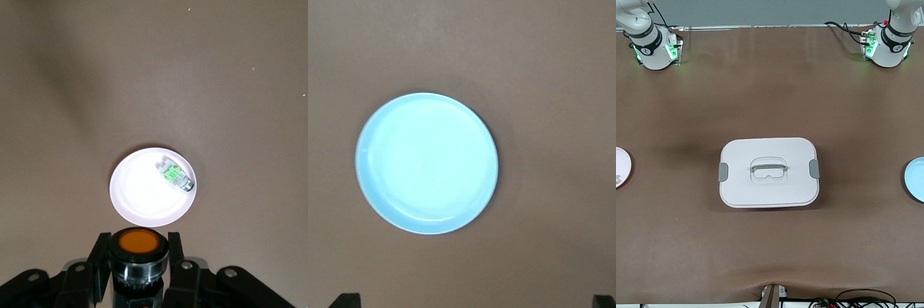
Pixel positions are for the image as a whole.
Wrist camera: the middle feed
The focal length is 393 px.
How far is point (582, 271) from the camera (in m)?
0.533
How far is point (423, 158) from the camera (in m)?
0.516
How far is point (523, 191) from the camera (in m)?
0.521
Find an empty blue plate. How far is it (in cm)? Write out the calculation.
Position in the image: (426, 163)
Opposite edges: (355, 164), (498, 164)
Size in the image = 498 − 355 = 143 px
True size ≈ 18.7 cm
Distance = focal length × true size / size in the image = 393 × 18.7 / 143 = 51.4 cm
